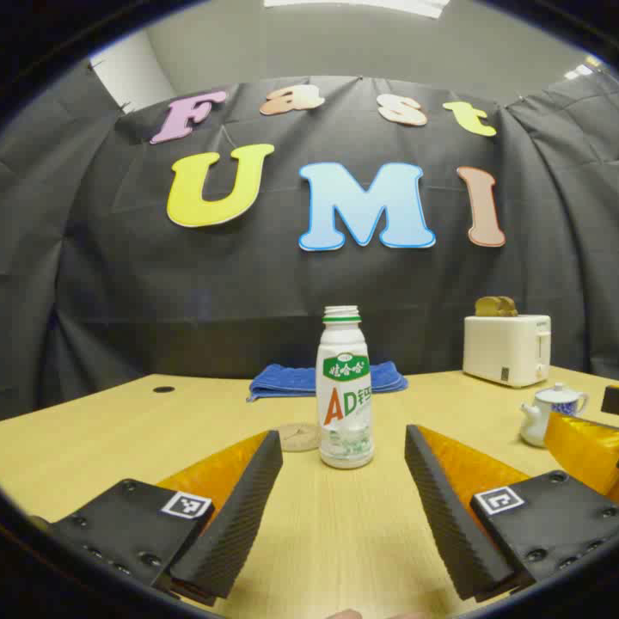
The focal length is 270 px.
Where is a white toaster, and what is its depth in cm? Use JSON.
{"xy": [505, 358], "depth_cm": 47.0}
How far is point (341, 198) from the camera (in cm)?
65.0
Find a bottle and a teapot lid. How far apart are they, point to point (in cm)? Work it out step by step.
Bottle: at (345, 394), depth: about 25.7 cm
Teapot lid: at (551, 394), depth: about 24.3 cm
Offset across the image: about 25.4 cm
Depth offset = 25.7 - 24.3 = 1.4 cm
Total distance = sqrt(offset across the image^2 + depth offset^2) = sqrt(25.4^2 + 1.4^2) = 25.4 cm
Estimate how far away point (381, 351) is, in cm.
66.4
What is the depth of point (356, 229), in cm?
64.6
